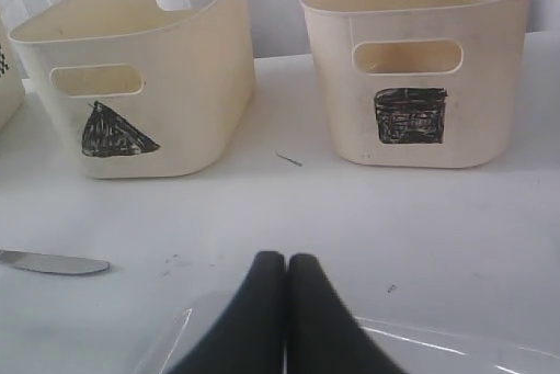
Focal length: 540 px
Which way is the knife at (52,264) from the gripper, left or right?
Confirmed: left.

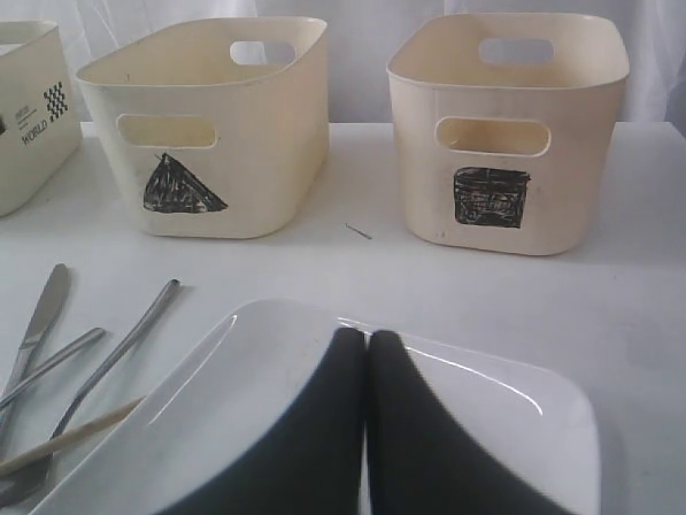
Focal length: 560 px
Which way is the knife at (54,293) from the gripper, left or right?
Confirmed: left.

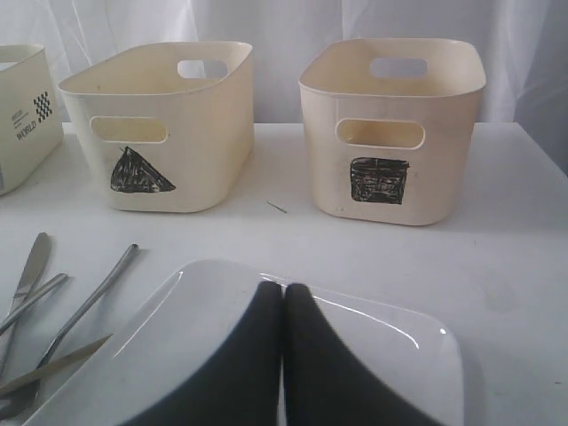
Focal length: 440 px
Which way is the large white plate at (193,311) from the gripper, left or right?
Confirmed: left.

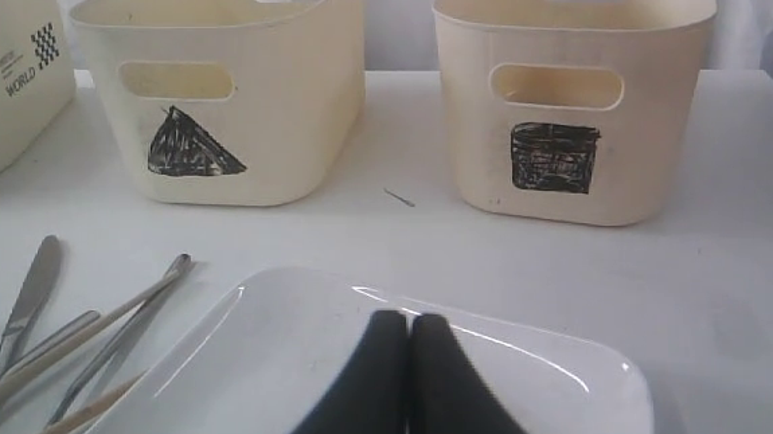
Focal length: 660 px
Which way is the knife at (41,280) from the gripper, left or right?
Confirmed: left.

